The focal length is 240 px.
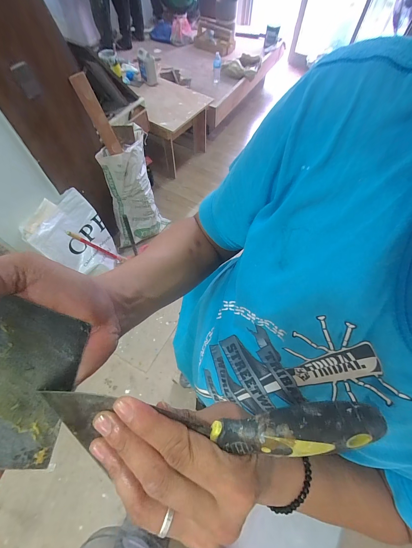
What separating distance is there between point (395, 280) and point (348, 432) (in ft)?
0.349

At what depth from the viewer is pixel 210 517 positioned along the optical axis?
0.484 ft

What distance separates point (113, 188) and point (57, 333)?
1768 mm

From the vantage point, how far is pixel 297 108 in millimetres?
195

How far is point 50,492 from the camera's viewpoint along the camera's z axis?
1316mm

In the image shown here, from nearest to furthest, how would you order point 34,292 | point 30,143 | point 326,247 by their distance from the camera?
1. point 34,292
2. point 326,247
3. point 30,143

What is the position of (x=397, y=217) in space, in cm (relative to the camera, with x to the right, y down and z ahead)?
(13.4, -3.9, 16.9)

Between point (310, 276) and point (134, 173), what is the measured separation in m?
1.728

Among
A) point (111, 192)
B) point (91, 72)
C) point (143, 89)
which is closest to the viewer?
point (91, 72)

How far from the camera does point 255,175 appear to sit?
0.796 ft

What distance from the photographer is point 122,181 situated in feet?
5.474

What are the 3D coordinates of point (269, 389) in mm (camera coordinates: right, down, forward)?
(77, 141, 295)

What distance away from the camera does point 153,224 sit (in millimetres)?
2028

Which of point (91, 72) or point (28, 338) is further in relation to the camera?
point (91, 72)

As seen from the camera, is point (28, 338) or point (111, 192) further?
point (111, 192)

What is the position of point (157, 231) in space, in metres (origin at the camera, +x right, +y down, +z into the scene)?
(-0.424, -0.368, 2.105)

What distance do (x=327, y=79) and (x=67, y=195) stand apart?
1.581m

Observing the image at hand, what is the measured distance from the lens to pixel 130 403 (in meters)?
0.154

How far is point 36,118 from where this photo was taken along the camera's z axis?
1155 mm

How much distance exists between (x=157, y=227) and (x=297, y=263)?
2.006 metres

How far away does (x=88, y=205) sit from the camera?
1556 millimetres

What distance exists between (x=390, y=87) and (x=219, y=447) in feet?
0.872

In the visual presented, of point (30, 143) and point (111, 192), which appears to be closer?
point (30, 143)
